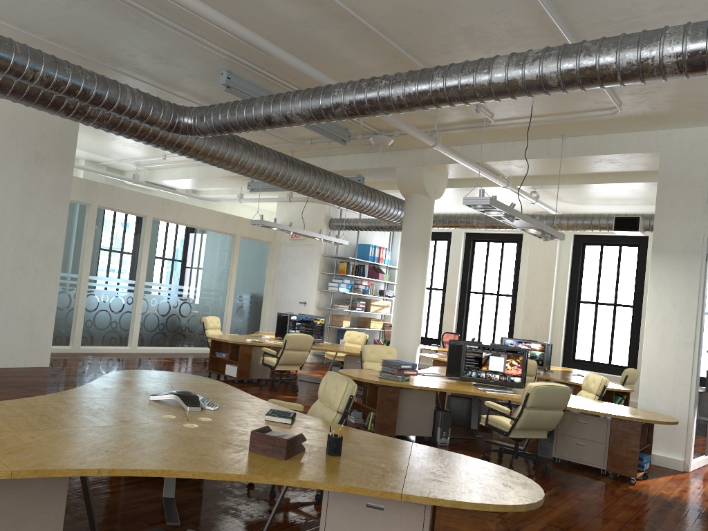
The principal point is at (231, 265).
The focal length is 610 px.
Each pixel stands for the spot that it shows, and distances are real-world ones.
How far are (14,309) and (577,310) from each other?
13.2 meters

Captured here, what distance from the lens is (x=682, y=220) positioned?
8.03m

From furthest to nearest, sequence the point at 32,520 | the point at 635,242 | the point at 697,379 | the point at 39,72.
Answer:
the point at 635,242
the point at 697,379
the point at 39,72
the point at 32,520

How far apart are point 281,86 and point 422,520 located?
6.32 metres

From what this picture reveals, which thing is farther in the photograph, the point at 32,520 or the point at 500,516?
the point at 500,516

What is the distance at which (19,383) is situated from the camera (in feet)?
28.0

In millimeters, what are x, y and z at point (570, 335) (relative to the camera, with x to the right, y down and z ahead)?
(8377, 1733, 15141)

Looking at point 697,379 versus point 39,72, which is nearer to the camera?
point 39,72

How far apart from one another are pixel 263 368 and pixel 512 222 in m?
5.33

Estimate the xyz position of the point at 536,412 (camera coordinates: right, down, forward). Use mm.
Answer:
(3312, 1597, 6666)

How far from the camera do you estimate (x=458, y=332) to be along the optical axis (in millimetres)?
17058

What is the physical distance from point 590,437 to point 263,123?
525cm

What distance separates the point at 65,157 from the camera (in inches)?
404

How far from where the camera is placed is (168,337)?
562 inches

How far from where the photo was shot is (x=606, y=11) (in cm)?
539

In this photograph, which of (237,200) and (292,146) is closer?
(292,146)

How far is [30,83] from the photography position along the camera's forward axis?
19.3ft

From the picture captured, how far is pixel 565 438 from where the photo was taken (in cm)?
733

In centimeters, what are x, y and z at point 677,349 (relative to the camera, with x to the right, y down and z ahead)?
(576, 109, 792)

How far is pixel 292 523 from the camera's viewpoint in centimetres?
447

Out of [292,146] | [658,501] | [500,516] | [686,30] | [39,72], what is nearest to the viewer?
[686,30]

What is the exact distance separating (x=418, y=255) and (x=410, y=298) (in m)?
0.77

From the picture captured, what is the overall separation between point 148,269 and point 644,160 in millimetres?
9360
